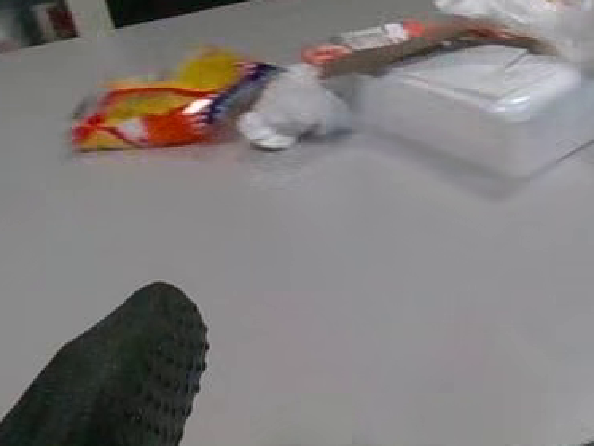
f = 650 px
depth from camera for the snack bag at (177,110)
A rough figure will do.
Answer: Maybe 0.40m.
